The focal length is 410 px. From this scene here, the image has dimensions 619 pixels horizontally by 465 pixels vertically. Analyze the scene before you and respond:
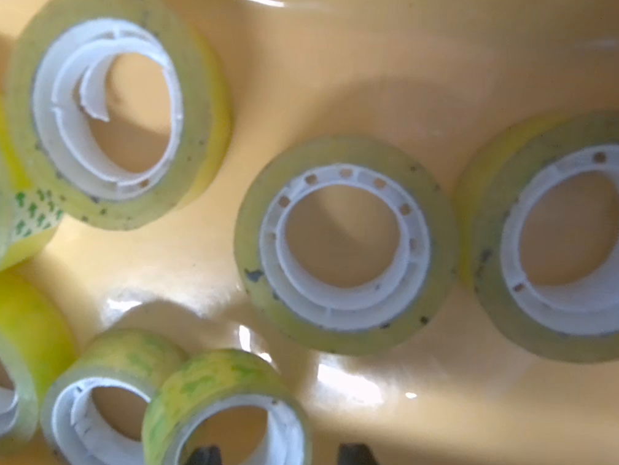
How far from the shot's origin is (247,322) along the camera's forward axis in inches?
4.39

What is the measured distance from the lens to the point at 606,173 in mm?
96

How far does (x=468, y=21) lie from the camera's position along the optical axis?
0.093m

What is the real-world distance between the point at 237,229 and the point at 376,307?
0.034 meters

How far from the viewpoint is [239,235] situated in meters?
0.089

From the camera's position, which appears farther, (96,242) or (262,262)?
(96,242)

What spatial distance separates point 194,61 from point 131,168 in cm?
3.5

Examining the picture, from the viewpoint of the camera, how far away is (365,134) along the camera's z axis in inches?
3.90

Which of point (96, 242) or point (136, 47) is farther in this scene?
point (96, 242)

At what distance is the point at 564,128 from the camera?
0.082 metres

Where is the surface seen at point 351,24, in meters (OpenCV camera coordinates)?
(0.009, -0.043, 0.095)

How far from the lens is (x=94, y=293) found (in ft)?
0.370

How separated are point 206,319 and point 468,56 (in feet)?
0.286

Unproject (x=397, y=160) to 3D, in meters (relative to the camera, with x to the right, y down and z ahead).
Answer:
(0.016, -0.013, 0.084)

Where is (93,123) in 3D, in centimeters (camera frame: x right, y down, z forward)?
(-5.4, -2.5, 9.8)

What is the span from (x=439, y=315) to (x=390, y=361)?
0.017 metres

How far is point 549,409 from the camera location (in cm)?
11.0

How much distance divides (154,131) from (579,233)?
101 millimetres

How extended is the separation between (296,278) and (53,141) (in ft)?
0.200

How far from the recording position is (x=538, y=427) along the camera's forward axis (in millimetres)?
111
